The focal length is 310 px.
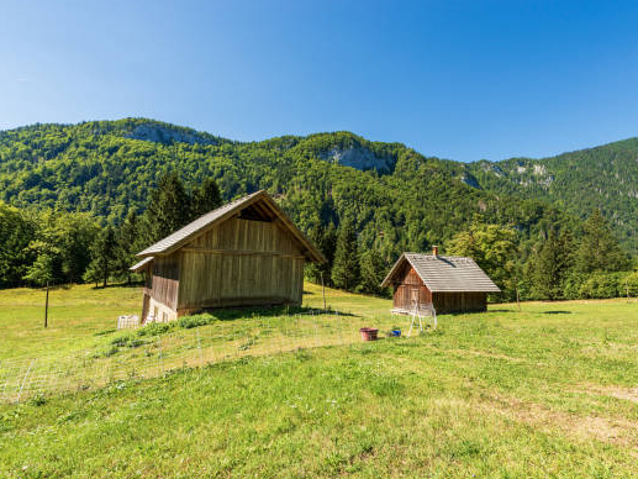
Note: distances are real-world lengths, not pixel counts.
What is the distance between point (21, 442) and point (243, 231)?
1478 cm

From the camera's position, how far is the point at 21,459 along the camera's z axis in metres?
5.82

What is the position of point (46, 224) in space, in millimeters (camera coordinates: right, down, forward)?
(-68922, -3736, 81629)

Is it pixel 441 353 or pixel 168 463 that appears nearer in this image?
pixel 168 463

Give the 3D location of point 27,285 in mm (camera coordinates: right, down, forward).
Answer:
(-62143, 10073, 68873)

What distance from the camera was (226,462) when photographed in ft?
16.8

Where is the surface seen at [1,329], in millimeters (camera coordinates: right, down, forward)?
(-26465, 7558, 26977)

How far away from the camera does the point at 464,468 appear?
182 inches

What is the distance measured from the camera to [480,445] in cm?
523

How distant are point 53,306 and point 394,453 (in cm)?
5368

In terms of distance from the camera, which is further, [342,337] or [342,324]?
[342,324]

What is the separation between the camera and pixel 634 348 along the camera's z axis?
41.9ft

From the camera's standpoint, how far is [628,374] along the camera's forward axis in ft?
30.5

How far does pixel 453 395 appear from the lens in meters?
7.64

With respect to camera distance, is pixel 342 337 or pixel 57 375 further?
pixel 342 337

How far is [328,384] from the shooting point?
8502 millimetres

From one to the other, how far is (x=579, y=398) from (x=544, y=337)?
34.2 feet

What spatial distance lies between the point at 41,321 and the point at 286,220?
2809 centimetres

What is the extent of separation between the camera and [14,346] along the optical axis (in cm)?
1931

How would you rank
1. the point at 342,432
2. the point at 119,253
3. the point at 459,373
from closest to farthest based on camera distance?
the point at 342,432, the point at 459,373, the point at 119,253

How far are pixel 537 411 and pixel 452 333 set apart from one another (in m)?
11.0

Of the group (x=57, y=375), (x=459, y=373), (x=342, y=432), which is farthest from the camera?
(x=57, y=375)

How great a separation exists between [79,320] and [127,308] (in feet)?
33.8
